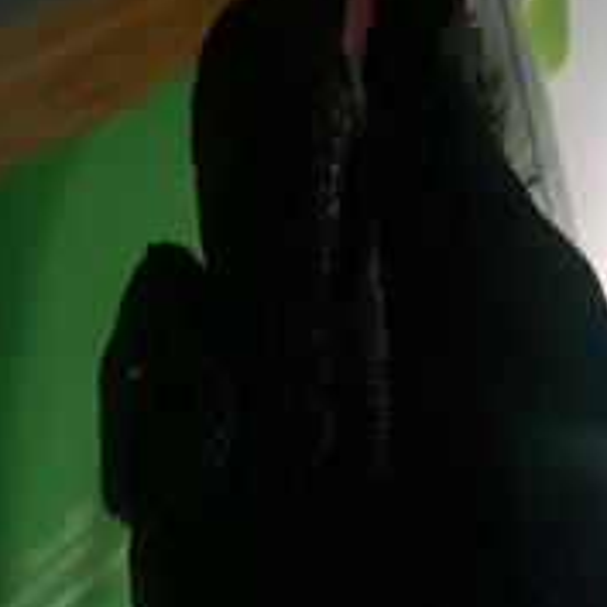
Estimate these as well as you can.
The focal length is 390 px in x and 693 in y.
Measured from the camera, the spot at (553, 190) is 247 cm away.
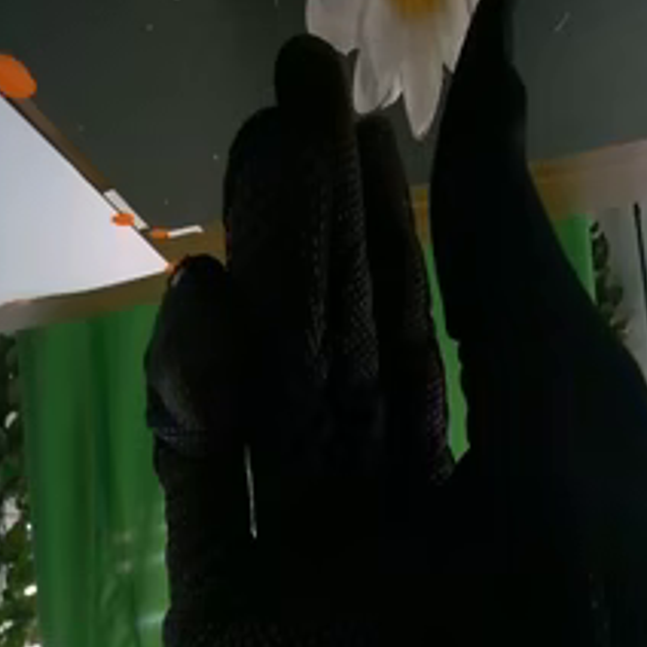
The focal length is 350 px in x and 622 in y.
Measured from the camera, the spot at (47, 471) is 118 cm away.
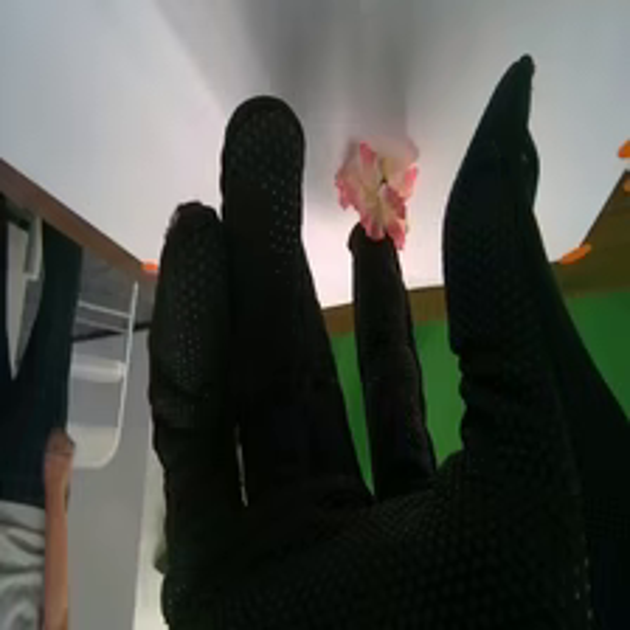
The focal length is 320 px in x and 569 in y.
Measured from the camera, the spot at (85, 147) is 15 cm away.
